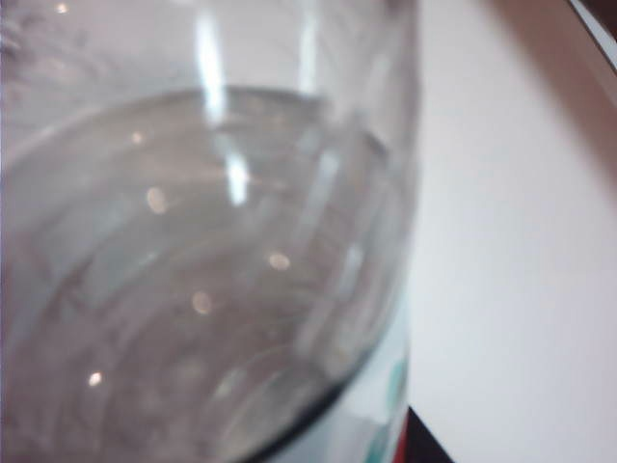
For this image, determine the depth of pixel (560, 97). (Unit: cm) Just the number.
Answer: 43.0
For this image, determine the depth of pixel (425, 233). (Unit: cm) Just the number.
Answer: 33.8
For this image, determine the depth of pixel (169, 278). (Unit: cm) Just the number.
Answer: 39.9
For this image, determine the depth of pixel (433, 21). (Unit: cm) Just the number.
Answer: 38.8
